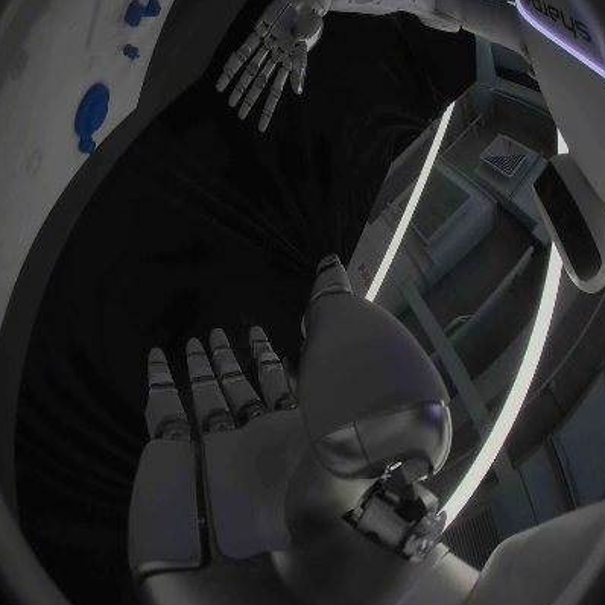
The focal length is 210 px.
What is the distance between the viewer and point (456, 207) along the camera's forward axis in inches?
68.91

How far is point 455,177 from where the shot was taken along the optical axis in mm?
1788

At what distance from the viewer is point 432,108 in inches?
37.10

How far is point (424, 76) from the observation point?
76.2 cm

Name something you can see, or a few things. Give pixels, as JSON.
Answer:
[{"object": "vent-like grille", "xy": [505, 158]}]

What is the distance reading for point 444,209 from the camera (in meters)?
1.813

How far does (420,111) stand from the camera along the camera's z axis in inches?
37.44
